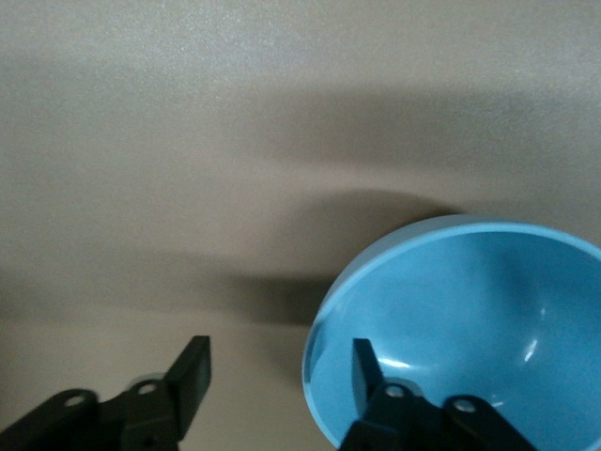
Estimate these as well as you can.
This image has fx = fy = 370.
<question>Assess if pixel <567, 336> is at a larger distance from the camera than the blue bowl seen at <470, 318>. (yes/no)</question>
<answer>no</answer>
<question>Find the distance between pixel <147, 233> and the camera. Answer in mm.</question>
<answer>approximately 192 millimetres</answer>
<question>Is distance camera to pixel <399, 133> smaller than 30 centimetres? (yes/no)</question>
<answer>yes</answer>
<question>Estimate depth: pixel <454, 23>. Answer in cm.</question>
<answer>approximately 15.0 centimetres</answer>
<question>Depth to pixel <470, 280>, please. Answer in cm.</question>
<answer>approximately 18.6 centimetres</answer>
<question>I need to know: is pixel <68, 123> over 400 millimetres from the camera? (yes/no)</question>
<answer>no</answer>
